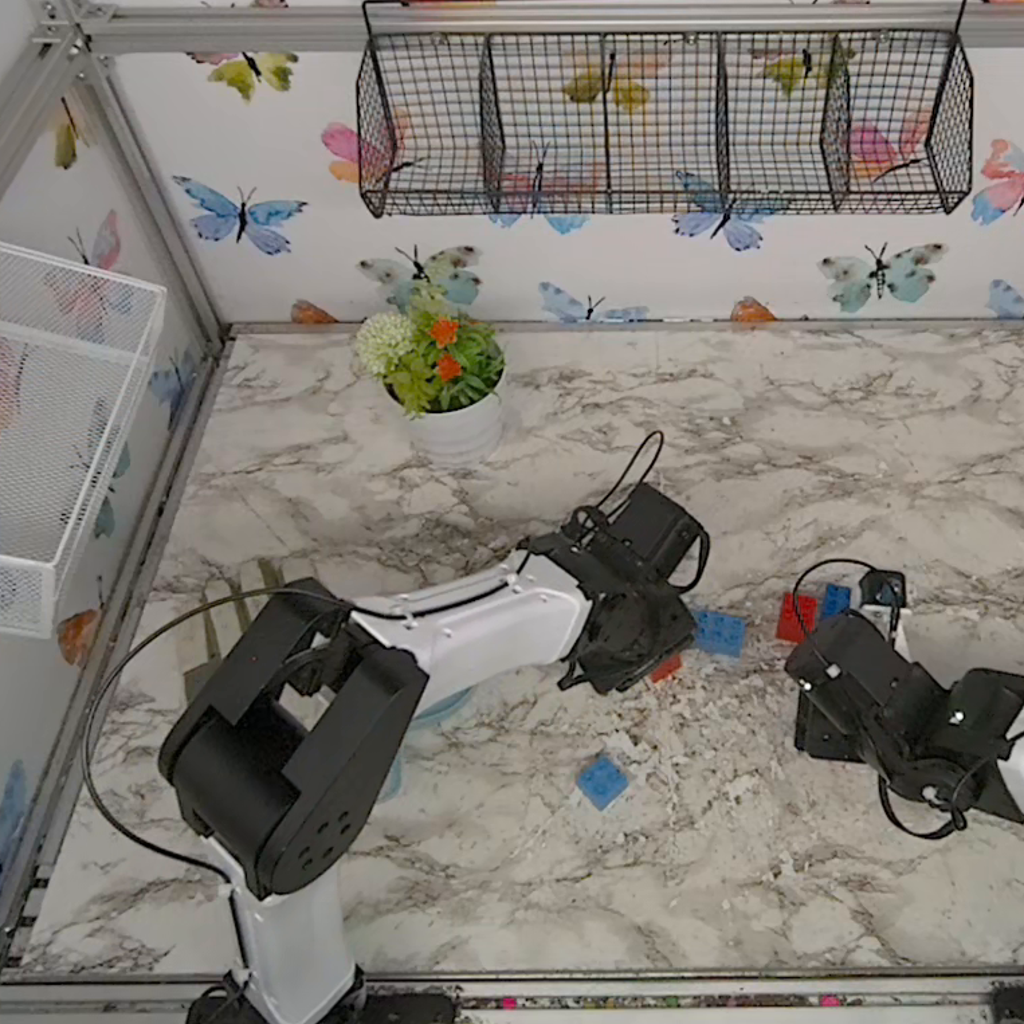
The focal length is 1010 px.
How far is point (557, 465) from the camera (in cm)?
110.6
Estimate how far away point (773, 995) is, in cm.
78.6
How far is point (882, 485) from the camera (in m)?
1.088
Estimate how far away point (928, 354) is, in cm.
121.6
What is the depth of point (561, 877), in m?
0.838
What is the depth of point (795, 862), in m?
0.844
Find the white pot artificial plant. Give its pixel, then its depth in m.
(448, 375), 0.992 m
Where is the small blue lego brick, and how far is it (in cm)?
(603, 781), 87.2 cm
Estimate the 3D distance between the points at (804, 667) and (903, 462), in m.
0.481
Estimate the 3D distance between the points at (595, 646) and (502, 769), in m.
0.266
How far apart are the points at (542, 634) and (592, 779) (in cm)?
30.5
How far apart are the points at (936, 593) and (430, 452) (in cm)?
54.5
